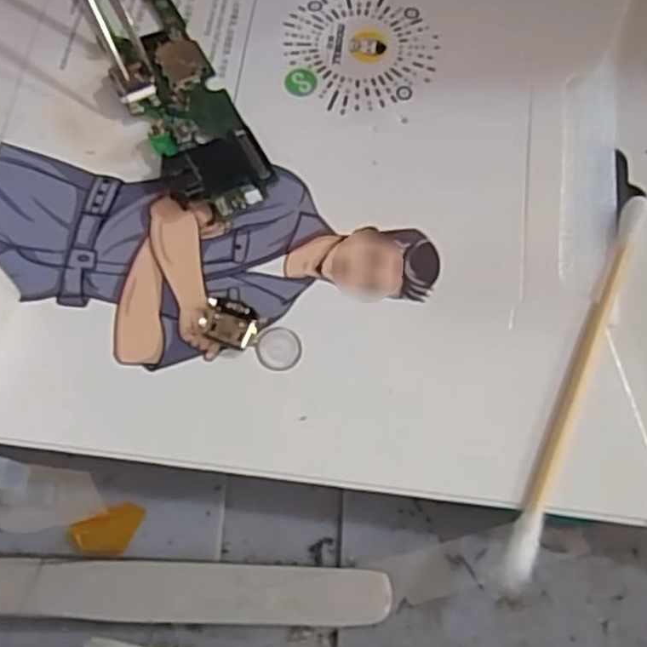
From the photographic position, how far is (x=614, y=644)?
0.11 metres

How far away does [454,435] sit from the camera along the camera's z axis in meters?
0.11

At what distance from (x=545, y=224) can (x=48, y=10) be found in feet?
0.35

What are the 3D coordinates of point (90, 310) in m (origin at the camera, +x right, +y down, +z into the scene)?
(-0.040, -0.002, 0.115)

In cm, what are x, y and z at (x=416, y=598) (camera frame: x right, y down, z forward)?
(1.5, 4.5, 11.0)

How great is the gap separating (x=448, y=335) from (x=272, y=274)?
0.03 meters

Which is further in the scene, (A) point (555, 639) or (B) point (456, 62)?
(B) point (456, 62)

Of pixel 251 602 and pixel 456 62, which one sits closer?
pixel 251 602

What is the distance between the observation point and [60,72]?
0.431ft

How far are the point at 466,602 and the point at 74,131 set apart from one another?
109mm

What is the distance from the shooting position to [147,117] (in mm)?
127

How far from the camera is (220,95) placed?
130 millimetres

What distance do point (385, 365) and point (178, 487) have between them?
0.135ft

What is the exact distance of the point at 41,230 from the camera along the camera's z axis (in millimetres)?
120

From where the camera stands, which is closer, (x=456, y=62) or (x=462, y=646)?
(x=462, y=646)

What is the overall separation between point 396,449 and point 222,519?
0.106 ft

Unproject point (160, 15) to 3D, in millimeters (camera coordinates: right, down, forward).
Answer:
(-33, -62, 136)

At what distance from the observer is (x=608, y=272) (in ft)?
0.39

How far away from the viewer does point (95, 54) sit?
0.436ft

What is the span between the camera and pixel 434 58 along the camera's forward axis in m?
0.13
